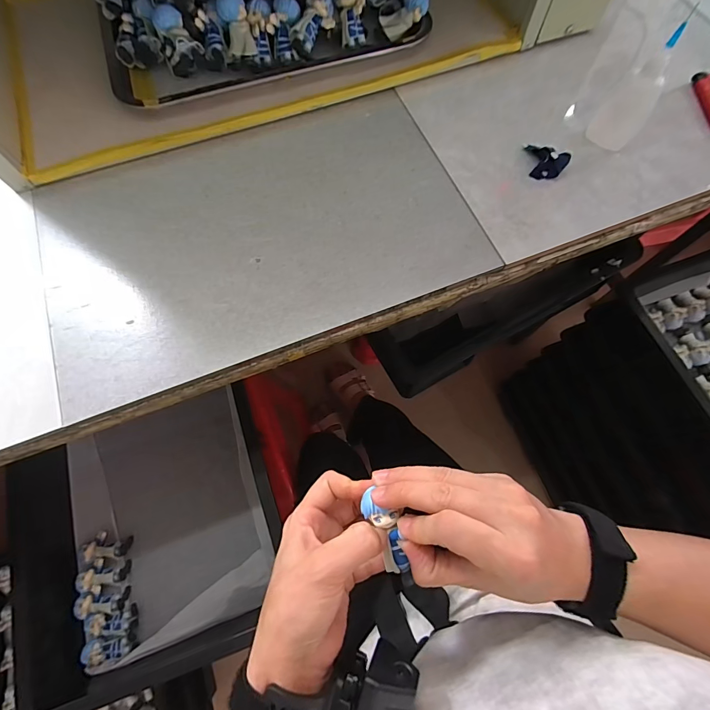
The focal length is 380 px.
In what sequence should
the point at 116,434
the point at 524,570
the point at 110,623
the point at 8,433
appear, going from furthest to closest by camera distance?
the point at 116,434, the point at 110,623, the point at 8,433, the point at 524,570

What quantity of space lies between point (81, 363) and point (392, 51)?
450mm

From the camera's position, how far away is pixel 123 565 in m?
0.51

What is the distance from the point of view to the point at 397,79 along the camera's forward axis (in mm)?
432

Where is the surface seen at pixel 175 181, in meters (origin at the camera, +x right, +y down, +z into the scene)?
(-0.182, -0.176, 0.388)

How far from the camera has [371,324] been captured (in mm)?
344

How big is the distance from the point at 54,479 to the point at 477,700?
0.57 metres

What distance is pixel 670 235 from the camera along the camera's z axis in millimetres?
1099

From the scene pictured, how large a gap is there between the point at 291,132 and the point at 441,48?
20.0 centimetres

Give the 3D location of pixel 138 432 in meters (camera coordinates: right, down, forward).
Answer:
(-0.320, 0.115, 0.567)

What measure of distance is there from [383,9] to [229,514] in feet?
2.15

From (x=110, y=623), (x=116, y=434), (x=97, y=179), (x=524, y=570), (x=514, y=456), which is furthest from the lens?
(x=514, y=456)

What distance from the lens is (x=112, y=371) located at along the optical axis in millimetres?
318

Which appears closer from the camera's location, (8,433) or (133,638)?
(8,433)

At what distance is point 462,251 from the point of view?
1.178 ft

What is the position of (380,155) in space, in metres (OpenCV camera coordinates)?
(0.027, -0.208, 0.399)

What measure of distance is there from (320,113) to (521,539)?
44.6cm

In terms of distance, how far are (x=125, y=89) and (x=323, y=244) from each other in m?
0.27

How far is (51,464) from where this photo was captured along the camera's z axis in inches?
20.75

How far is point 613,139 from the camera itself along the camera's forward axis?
389 mm

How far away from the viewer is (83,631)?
0.48 meters

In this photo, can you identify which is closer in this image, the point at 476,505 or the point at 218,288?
the point at 476,505

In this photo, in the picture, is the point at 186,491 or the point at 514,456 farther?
the point at 514,456
